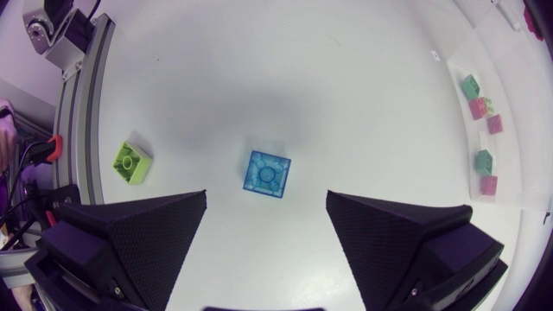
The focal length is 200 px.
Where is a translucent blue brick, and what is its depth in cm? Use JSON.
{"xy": [270, 167], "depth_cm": 15.4}
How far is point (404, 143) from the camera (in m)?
0.178
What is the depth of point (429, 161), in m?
0.174
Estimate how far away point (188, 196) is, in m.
0.083
